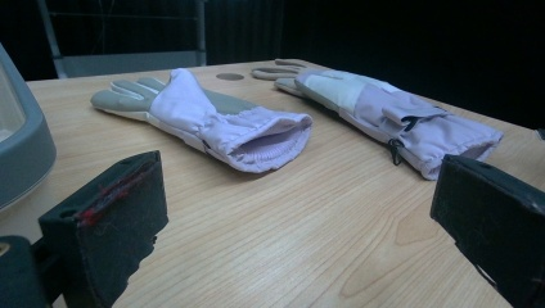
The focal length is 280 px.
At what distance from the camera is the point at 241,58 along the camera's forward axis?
3.940 feet

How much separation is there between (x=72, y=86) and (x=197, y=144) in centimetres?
27.5

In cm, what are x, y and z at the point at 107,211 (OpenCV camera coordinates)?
(-3.6, 1.2, 6.0)

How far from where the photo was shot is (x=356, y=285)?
151 mm

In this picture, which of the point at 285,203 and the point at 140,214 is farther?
the point at 285,203

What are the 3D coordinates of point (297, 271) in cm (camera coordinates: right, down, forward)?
(1.4, 6.6, 15.6)

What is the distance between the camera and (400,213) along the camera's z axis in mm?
208

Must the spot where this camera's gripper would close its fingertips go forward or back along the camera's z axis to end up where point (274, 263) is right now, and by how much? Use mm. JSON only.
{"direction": "forward", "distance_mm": 46}

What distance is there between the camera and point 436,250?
178mm

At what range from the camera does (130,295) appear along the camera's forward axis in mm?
135

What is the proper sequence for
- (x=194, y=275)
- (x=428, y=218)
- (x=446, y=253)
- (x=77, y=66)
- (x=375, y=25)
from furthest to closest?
(x=77, y=66)
(x=375, y=25)
(x=428, y=218)
(x=446, y=253)
(x=194, y=275)

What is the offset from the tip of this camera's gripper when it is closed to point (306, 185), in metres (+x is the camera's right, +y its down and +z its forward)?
(0.018, 0.018, 0.116)

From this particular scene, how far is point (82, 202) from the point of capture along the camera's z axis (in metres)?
0.06

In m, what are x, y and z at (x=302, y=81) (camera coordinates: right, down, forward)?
(0.042, -0.101, 0.387)

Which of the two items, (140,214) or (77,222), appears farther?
(140,214)

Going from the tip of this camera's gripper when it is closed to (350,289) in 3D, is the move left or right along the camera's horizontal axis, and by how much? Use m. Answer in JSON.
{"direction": "right", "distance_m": 0.032}

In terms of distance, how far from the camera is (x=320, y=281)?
152 millimetres

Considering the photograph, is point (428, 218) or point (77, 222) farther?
point (428, 218)

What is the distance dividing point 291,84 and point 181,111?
0.708ft

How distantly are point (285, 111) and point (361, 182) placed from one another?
169mm

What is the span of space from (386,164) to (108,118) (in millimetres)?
299

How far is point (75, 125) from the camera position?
0.29 meters

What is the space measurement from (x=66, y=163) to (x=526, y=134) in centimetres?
53.2

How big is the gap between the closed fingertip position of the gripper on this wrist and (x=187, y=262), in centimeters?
8.8

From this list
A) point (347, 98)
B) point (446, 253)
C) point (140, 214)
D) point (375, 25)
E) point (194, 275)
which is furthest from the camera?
point (375, 25)

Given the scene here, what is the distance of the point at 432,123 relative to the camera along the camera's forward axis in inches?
10.68

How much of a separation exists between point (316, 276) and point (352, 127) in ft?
0.75
